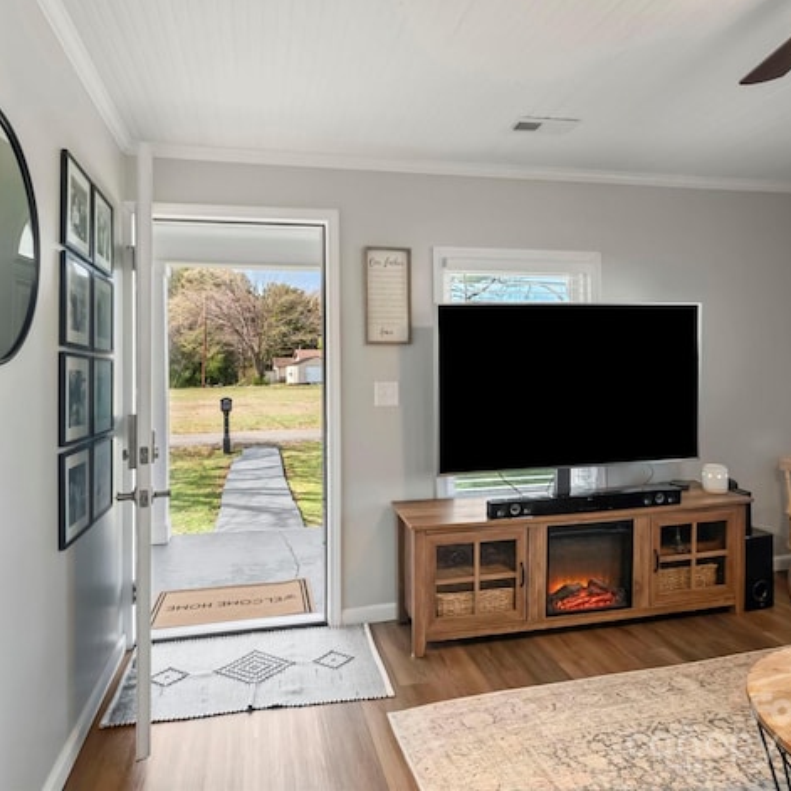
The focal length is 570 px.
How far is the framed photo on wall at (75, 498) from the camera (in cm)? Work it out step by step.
Edges: (75, 448), (75, 541)
Actual size: about 32.4 cm
Apparent size = 541 - 448 = 93 px
Depth = focal length * actual size / apparent size = 570 * 32.4 / 93 = 198.6 cm
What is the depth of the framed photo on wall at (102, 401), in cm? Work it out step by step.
Edges: (103, 358), (102, 434)
Actual size: about 31.9 cm
Apparent size = sqrt((103 - 102)^2 + (434 - 358)^2) = 76 px
Depth = focal length * actual size / apparent size = 570 * 31.9 / 76 = 239.2 cm
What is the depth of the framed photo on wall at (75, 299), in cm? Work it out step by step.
Edges: (75, 256), (74, 347)
Actual size: about 32.0 cm
Apparent size = sqrt((75 - 74)^2 + (347 - 256)^2) = 91 px
Depth = focal length * actual size / apparent size = 570 * 32.0 / 91 = 200.4 cm
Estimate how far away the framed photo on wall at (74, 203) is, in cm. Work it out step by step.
Edges: (63, 149), (90, 258)
Actual size: about 39.6 cm
Apparent size = sqrt((90 - 63)^2 + (258 - 149)^2) = 112 px
Depth = focal length * actual size / apparent size = 570 * 39.6 / 112 = 201.5 cm
